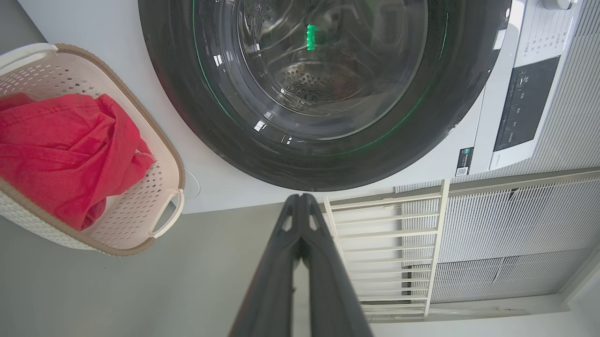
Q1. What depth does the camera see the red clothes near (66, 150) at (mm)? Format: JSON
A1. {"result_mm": 345}

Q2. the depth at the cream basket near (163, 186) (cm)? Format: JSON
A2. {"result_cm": 49.9}

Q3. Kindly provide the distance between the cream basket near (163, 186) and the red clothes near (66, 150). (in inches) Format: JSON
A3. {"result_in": 7.1}

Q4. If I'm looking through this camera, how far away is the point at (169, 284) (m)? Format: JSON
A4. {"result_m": 0.598}

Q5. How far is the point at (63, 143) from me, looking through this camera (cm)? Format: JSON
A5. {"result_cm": 34.5}

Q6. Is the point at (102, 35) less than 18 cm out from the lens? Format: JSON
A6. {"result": false}

